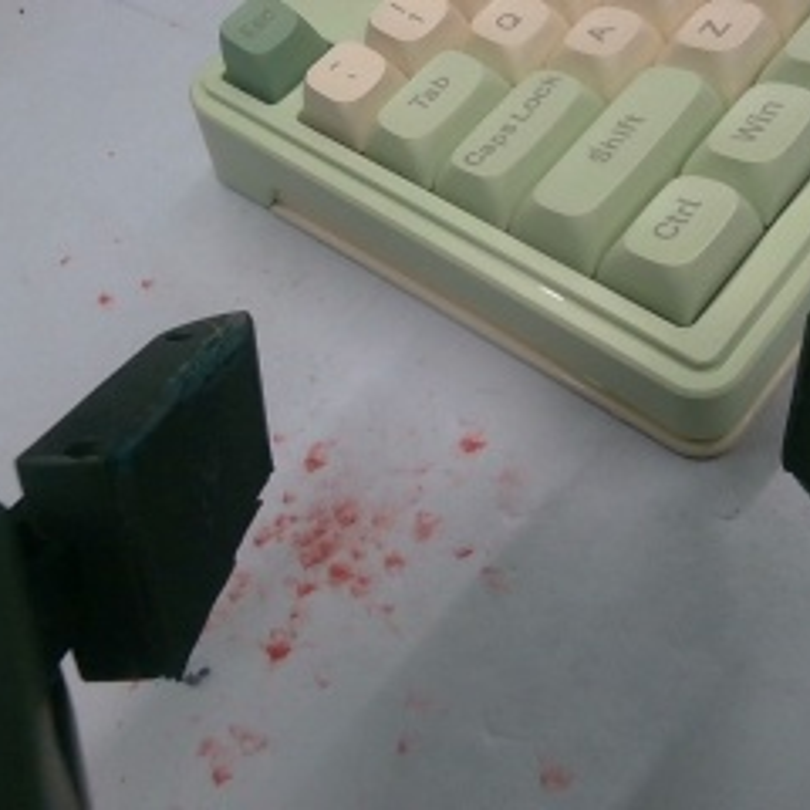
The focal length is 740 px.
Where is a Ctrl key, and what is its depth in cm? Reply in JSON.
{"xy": [690, 237], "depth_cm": 11.3}
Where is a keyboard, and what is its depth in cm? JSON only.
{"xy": [626, 177], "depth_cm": 12.0}
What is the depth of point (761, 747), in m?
0.104
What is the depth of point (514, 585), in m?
0.124
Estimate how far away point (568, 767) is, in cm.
10.9
